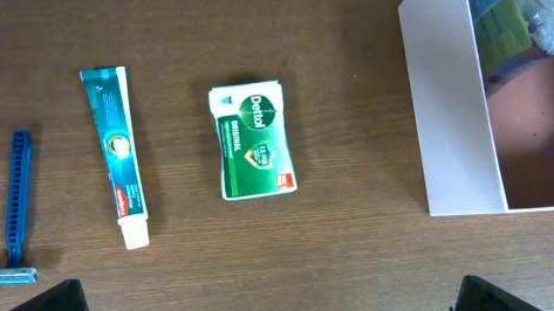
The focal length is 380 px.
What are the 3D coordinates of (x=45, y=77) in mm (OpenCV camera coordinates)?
(-188, -63, 307)

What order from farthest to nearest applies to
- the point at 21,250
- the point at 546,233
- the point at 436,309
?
the point at 546,233 → the point at 436,309 → the point at 21,250

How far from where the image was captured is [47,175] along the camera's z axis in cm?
29.2

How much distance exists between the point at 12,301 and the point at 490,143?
347 millimetres

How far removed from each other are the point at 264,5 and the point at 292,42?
42mm

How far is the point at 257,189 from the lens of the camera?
0.910ft

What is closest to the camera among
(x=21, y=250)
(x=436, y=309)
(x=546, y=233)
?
(x=21, y=250)

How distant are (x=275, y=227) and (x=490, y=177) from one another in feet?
0.51

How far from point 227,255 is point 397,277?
137 millimetres

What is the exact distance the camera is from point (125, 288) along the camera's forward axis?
0.28 m

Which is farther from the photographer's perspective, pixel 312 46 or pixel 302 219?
pixel 312 46

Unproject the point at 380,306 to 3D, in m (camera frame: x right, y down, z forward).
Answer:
(0.082, 0.120, 0.298)

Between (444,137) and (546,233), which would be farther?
(546,233)

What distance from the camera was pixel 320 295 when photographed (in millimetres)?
295

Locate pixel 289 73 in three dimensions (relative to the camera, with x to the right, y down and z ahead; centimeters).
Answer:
(1.1, -7.0, 32.8)

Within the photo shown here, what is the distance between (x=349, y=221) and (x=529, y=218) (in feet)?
0.52

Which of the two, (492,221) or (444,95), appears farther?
(492,221)

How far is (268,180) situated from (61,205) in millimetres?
161

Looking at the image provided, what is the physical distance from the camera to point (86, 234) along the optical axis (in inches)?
11.29

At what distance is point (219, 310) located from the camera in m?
0.29

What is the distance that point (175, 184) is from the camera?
11.82 inches

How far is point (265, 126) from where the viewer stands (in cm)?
28.4

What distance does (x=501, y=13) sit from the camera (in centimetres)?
25.9
